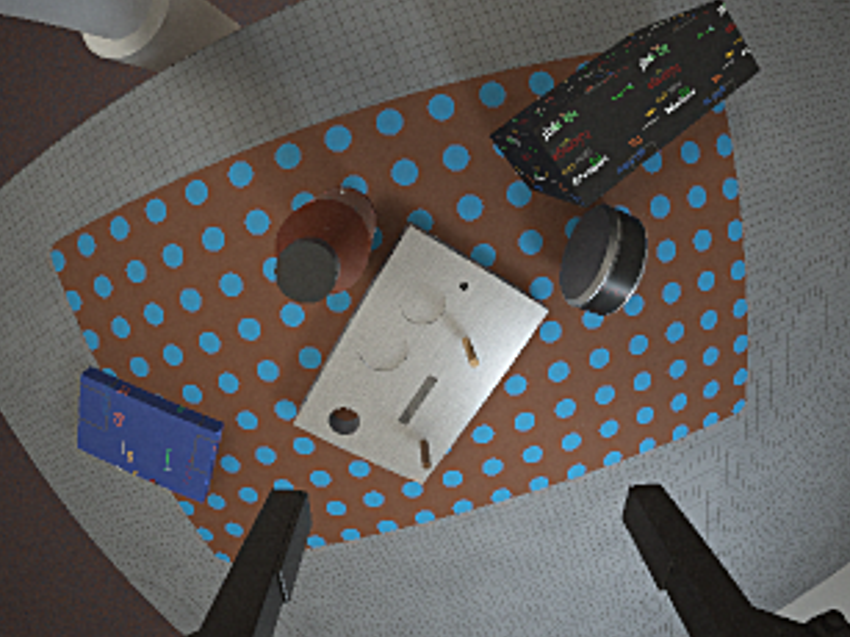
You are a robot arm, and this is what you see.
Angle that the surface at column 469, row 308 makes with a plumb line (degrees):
90 degrees
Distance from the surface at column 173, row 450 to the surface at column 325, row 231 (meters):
0.321 m
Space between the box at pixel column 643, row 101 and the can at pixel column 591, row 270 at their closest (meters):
0.036 m
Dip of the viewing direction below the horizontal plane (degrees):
70 degrees
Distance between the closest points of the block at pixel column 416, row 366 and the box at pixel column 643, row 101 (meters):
0.075 m
